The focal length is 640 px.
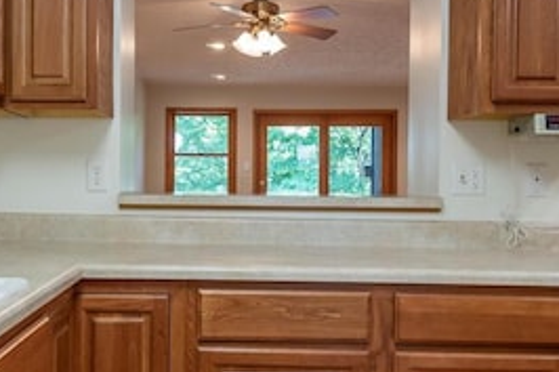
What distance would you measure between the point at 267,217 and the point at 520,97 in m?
0.92

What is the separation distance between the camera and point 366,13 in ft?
15.4

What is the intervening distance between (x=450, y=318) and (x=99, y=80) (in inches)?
50.9

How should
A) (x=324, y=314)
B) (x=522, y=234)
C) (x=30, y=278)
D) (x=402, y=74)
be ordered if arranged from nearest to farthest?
(x=30, y=278) < (x=324, y=314) < (x=522, y=234) < (x=402, y=74)

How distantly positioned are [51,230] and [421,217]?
135cm

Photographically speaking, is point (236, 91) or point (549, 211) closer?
point (549, 211)

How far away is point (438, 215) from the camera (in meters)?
2.39

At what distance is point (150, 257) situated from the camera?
193 cm

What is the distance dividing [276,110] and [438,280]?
6.29m

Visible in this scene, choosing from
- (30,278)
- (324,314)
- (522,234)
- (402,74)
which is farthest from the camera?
(402,74)

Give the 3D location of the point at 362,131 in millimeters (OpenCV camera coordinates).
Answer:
(1010, -687, 8146)

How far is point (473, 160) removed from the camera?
2.41 m

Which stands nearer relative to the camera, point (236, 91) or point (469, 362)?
point (469, 362)

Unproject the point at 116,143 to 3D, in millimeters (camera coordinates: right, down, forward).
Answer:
(-604, -155, 2307)

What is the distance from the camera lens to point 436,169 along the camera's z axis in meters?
2.44

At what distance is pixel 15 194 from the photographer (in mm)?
2286

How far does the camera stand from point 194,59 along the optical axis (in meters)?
6.28

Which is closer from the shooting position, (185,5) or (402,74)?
(185,5)

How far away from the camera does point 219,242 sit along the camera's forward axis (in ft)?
7.53

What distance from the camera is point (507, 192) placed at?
95.0 inches

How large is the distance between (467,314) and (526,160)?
0.85 metres

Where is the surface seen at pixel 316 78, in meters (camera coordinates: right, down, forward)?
(0.40, -1.23, 7.38)

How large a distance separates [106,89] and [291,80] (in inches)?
219
